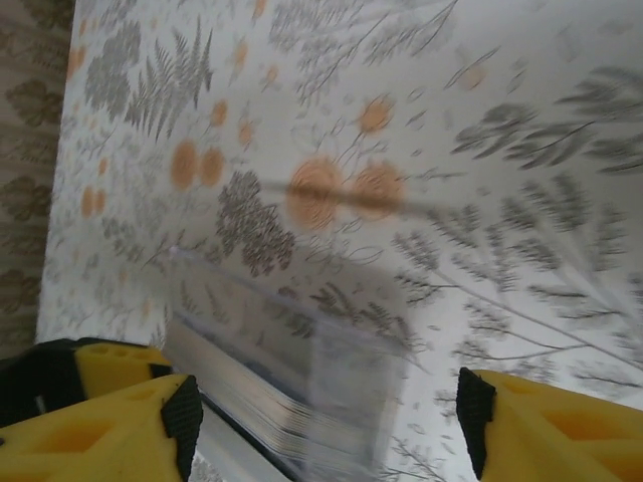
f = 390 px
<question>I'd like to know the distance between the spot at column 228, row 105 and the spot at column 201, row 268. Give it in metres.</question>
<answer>I get 0.119 m.</answer>
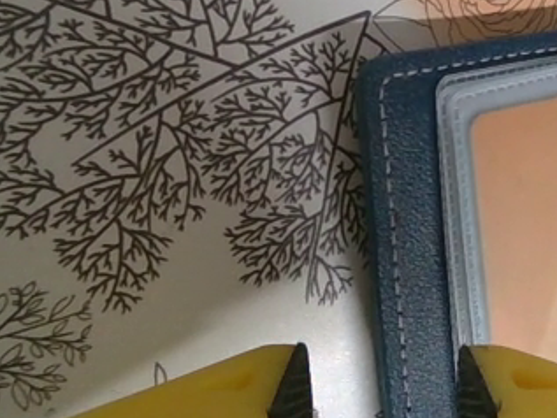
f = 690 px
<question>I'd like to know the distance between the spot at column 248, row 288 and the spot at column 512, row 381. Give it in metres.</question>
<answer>I get 0.046 m.</answer>
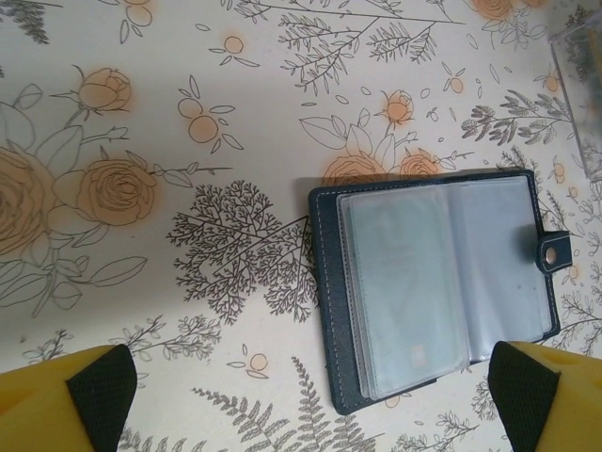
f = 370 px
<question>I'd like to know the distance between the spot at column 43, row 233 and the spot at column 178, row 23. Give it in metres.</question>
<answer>I get 0.100 m.</answer>
